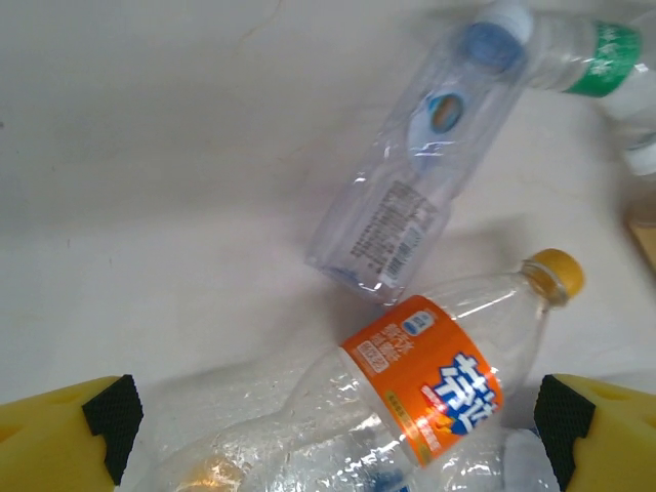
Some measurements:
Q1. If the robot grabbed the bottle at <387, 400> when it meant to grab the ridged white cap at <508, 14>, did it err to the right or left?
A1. left

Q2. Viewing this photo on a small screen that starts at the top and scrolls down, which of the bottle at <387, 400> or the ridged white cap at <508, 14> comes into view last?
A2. the bottle

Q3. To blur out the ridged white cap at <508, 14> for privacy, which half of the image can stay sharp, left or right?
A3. left

